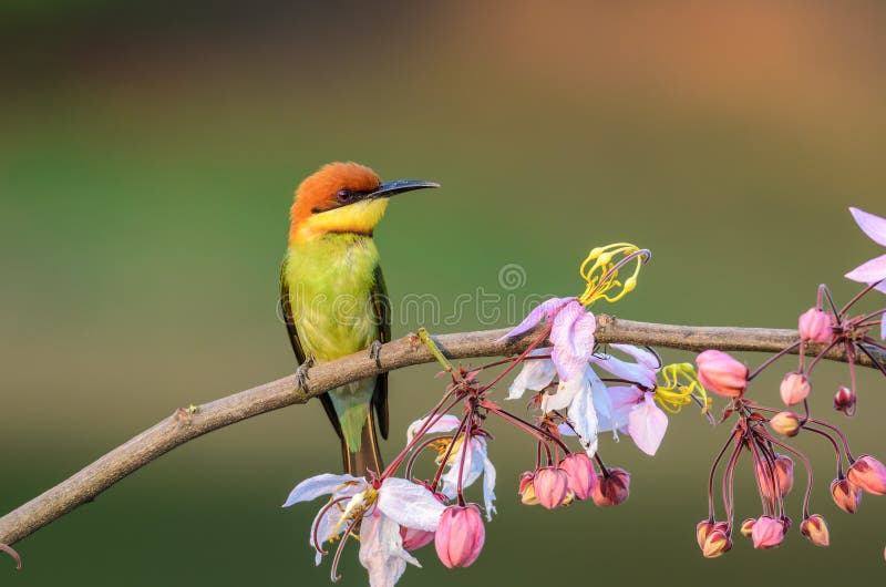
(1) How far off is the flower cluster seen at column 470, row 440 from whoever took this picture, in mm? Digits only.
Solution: 808
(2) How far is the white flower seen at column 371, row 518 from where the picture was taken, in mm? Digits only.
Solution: 825
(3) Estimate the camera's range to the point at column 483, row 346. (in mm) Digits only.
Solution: 806
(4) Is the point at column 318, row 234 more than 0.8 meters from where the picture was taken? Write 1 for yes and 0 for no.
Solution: 1
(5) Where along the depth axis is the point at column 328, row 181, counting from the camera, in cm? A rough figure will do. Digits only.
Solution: 120
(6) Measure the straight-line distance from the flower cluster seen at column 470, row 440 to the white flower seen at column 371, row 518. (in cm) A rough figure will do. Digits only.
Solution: 7
